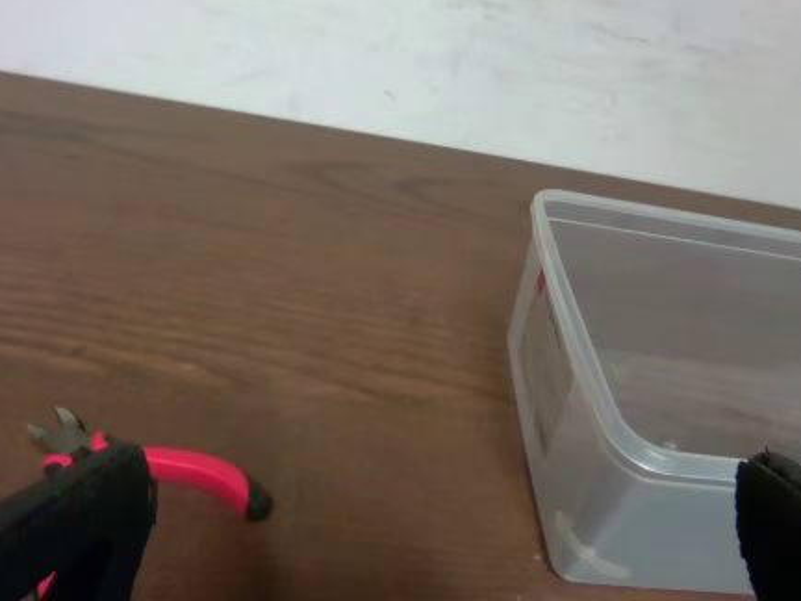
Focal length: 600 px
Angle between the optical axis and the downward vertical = 52 deg
